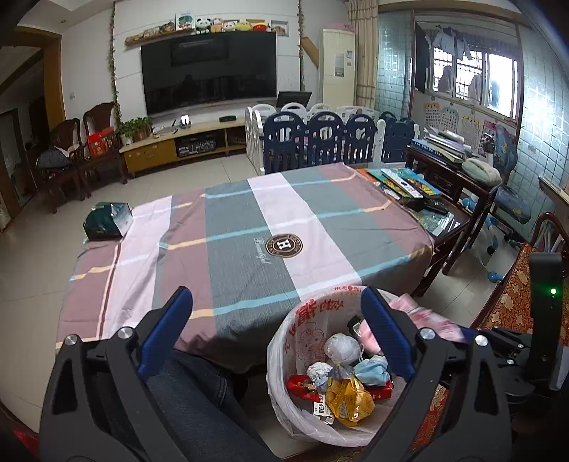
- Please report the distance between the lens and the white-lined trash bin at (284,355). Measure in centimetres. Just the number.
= 29.2
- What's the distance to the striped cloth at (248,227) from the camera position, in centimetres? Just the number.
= 53.6
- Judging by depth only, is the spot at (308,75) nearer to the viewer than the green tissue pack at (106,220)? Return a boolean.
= false
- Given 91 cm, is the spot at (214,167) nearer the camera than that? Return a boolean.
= false
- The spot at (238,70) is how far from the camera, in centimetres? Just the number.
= 211.4
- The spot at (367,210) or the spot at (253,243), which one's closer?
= spot at (253,243)
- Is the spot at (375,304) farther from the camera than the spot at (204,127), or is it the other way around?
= spot at (204,127)
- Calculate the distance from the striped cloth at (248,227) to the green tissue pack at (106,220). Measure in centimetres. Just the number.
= 41.3
